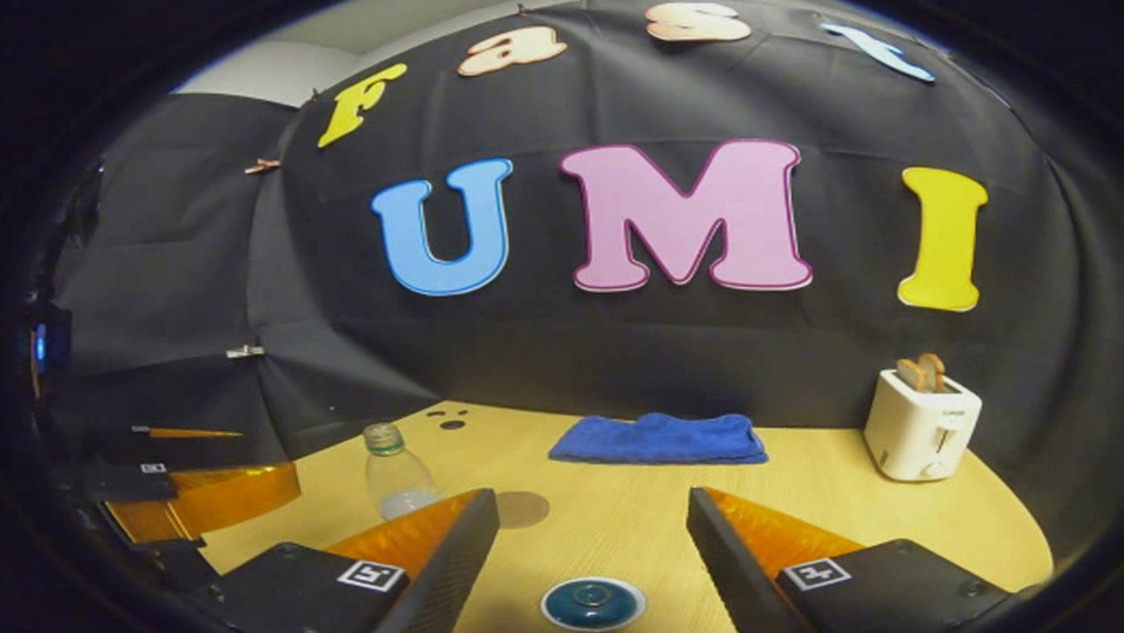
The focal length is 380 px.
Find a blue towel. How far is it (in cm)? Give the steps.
Position in the image: (663, 439)
Edges: (560, 438), (758, 438)
Span in the image = 758 - 560 = 198 px
Actual span ≈ 34.7 cm
Depth = focal length × actual span / span in the image = 380 × 34.7 / 198 = 66.6 cm
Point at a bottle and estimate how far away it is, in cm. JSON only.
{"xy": [400, 484], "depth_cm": 26.9}
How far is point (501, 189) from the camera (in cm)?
63.8
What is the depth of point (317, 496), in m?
0.479
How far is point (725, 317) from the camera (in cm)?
60.0
